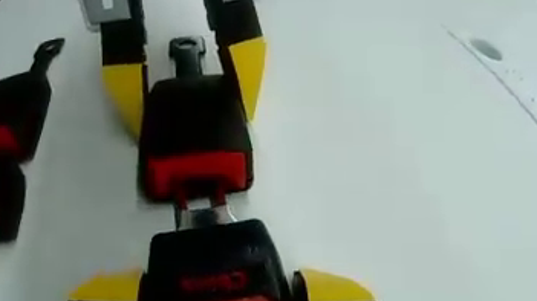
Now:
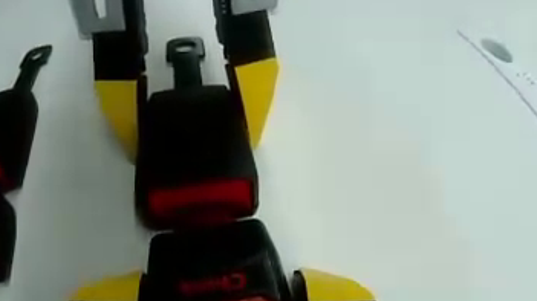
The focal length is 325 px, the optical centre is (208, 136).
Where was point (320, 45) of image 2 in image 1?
[315, 45]
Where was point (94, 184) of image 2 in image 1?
[101, 160]
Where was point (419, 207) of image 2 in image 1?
[404, 188]
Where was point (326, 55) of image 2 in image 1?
[320, 55]
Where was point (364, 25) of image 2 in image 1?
[358, 29]
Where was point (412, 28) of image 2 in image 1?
[404, 32]
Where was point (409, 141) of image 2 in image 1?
[395, 131]
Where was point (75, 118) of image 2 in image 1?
[85, 103]
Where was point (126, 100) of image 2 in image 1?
[135, 81]
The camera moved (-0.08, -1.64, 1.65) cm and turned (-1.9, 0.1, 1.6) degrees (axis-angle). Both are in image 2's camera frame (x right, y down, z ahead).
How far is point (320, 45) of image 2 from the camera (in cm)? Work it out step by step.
Same point in image 1: (315, 45)
Lens distortion: too large to triangulate
Depth ≈ 24.6 cm
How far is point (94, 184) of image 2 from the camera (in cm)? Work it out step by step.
Same point in image 1: (101, 160)
Lens distortion: too large to triangulate
Depth ≈ 17.0 cm
